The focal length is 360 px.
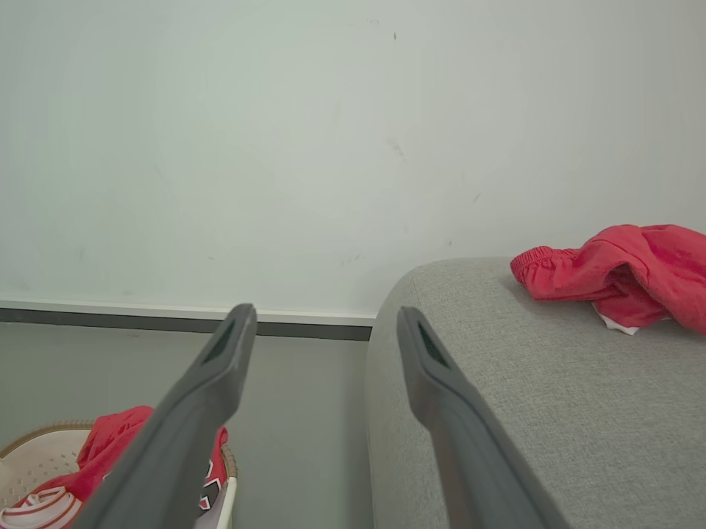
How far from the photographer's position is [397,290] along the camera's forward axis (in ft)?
1.608

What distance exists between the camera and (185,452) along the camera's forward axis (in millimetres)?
63

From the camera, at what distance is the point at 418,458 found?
27.6 centimetres

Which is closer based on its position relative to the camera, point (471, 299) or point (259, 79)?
point (471, 299)

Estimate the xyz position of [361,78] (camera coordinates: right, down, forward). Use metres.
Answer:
(0.012, -0.295, 0.594)

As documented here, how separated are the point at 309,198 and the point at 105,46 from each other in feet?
1.316

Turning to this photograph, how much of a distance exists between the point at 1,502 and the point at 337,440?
45.7 cm

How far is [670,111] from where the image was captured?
62.0 centimetres

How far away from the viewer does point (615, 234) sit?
318 mm

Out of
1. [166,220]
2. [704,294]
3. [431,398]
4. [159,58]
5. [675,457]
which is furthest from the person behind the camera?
[166,220]

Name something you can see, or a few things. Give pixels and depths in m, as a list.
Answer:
- seat (523,397): 0.267 m

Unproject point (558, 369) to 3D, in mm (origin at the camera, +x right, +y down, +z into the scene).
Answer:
(161, 82, 283)

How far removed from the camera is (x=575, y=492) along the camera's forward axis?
0.203 meters

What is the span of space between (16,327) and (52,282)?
17.9 cm

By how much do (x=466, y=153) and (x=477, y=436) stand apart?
0.649m

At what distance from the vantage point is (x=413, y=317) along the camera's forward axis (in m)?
0.102

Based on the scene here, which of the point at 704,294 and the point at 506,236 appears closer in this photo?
the point at 704,294

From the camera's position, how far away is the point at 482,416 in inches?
2.81
